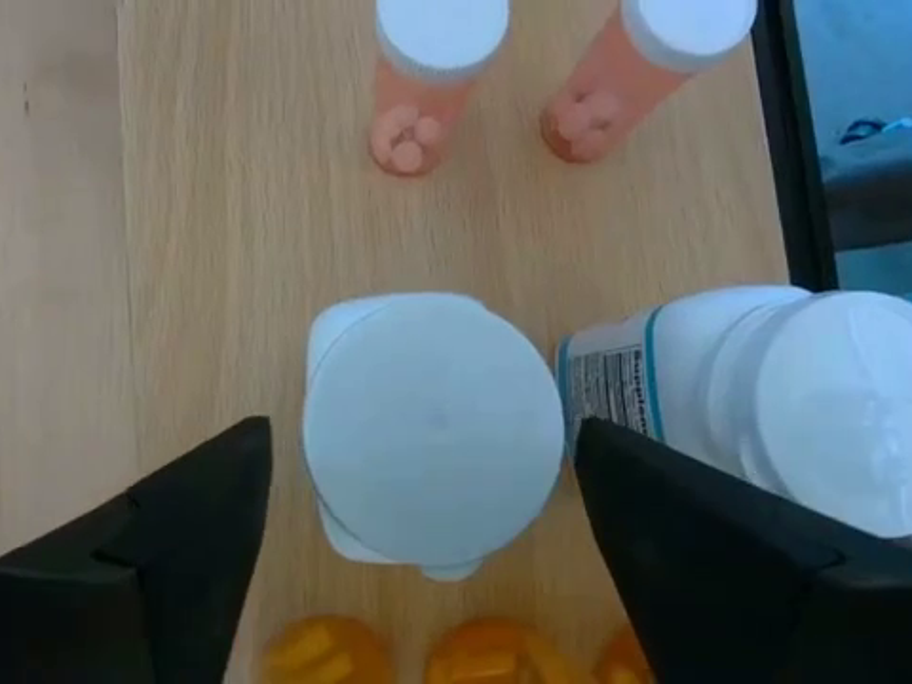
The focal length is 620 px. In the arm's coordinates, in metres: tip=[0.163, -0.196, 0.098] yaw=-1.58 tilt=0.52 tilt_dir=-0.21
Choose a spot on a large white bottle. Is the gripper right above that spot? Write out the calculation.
Large white bottle: at (434, 428)
Where the gripper would land: (423, 455)
Offset right in the image ≈ -0.003 m
Offset up in the image ≈ 0.004 m
Image right, in the arm's axes = (cos(yaw), sin(yaw)) = (cos(-1.58), sin(-1.58)) = (-0.009, -1.000)
Image up, in the arm's axes = (-sin(yaw), cos(yaw)) = (1.000, -0.009)
Move = offset right · image right + offset up · image up = -0.003 · (-0.009, -1.000) + 0.004 · (1.000, -0.009) = (0.004, 0.003) m
Goal = tip + move = (0.163, -0.196) + (0.004, 0.003) = (0.167, -0.193) m
Distance to move = √(0.004² + 0.003²) = 0.005 m
Lined up (within 0.02 m)? 0.005 < 0.02, so yes
